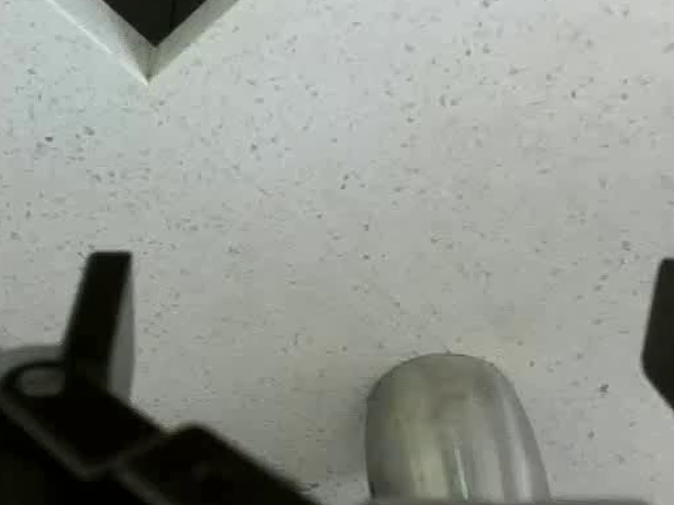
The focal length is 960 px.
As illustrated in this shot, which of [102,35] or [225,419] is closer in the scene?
[102,35]

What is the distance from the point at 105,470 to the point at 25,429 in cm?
1.7

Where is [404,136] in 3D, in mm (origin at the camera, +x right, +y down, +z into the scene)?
(28, -51, 423)

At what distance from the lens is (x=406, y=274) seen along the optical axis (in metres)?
0.474

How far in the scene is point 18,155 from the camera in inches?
16.38

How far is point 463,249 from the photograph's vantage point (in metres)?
0.466

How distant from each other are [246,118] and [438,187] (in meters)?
0.094

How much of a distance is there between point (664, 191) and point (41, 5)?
28.4 cm

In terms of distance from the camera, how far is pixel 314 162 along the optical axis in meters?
0.429

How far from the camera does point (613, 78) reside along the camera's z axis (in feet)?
1.348

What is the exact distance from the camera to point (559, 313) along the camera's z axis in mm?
495

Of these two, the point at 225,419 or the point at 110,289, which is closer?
the point at 110,289

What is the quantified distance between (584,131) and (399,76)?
8.5 cm

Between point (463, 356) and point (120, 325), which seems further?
point (463, 356)

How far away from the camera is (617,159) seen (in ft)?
1.435

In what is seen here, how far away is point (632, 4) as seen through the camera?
0.390m

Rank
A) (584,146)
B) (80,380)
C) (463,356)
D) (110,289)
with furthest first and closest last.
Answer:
(463,356) → (584,146) → (110,289) → (80,380)

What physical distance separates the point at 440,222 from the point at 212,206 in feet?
0.348

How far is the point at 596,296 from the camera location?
1.603 ft

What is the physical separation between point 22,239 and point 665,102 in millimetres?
294

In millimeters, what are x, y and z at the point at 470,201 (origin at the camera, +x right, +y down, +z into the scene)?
(60, -24, 448)

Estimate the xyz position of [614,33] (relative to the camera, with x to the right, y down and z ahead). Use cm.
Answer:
(11.0, -8.9, 39.7)

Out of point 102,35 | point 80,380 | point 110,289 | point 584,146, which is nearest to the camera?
point 80,380
